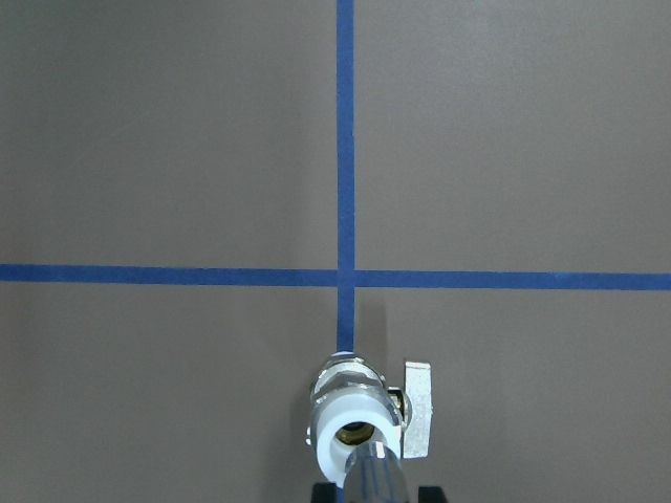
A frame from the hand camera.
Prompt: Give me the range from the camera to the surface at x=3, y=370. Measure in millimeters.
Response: Around 283 millimeters.

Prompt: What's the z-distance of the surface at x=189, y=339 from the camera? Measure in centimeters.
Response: The surface at x=189, y=339 sits about 28.4 centimeters away.

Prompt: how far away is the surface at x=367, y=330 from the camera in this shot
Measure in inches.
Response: I'd say 11.2 inches.

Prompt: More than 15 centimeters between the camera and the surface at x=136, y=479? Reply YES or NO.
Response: YES.

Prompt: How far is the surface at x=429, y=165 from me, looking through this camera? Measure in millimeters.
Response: It's roughly 282 millimeters from the lens.

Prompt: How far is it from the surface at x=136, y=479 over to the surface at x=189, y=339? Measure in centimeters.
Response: Best guess: 8.9 centimeters.

